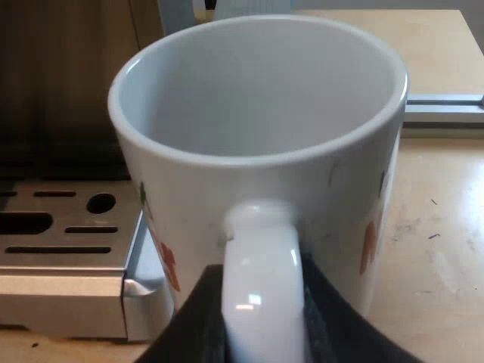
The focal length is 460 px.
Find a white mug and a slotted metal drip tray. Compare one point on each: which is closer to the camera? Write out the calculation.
White mug: pixel (258, 124), depth: about 17.9 cm
Slotted metal drip tray: pixel (81, 271), depth: about 27.6 cm
Comparison: 17.9 < 27.6
Closer to the camera: white mug
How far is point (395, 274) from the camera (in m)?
0.33
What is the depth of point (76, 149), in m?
0.35
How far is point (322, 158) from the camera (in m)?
0.10
